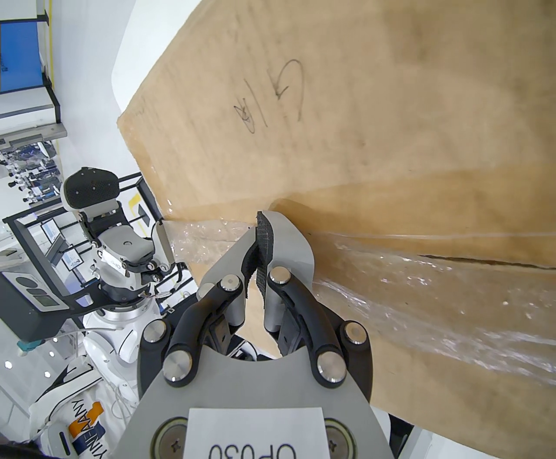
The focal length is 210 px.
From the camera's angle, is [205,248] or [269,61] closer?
[269,61]

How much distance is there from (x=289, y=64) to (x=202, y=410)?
10.7 centimetres

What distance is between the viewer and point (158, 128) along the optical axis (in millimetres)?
135

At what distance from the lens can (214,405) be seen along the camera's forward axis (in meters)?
0.054

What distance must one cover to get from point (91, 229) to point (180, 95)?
0.202 metres

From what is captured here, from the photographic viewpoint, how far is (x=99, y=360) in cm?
28.3

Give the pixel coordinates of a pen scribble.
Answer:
(269, 90)

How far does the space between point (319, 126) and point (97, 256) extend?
279 mm

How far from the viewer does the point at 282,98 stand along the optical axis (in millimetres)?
77

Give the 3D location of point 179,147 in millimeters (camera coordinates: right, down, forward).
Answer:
(-55, -47, 130)

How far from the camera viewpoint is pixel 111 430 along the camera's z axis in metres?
0.560

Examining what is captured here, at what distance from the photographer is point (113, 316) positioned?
25.8 cm

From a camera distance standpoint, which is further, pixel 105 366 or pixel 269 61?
pixel 105 366

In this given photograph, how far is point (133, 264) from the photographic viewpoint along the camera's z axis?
8.75 inches

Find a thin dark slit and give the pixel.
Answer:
(469,260)

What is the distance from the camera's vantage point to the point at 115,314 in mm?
257

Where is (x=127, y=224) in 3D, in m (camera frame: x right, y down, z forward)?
(-0.174, 0.004, 0.259)

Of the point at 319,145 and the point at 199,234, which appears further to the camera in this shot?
the point at 199,234
